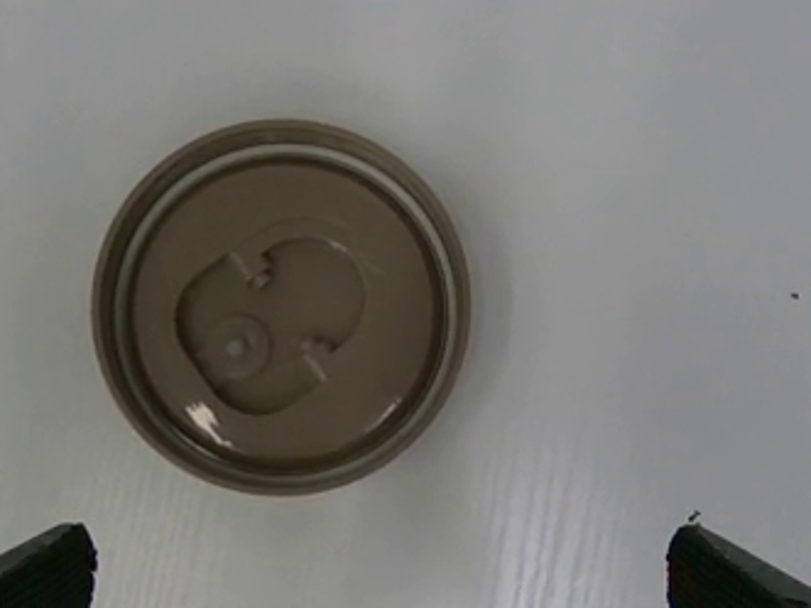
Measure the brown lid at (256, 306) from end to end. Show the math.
True size ≈ 11.7 cm
Edge pixels: (94, 306), (466, 306)
Size in pixels = 466 − 94 = 372 px
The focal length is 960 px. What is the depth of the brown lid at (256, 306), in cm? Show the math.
Distance = focal length × true size ÷ size in pixels = 960 × 11.7 ÷ 372 = 30.2 cm
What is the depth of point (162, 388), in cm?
30.4
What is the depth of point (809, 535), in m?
0.314
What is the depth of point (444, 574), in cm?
31.0
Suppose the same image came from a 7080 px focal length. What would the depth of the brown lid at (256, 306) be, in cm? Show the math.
Distance = focal length × true size ÷ size in pixels = 7080 × 11.7 ÷ 372 = 222.7 cm
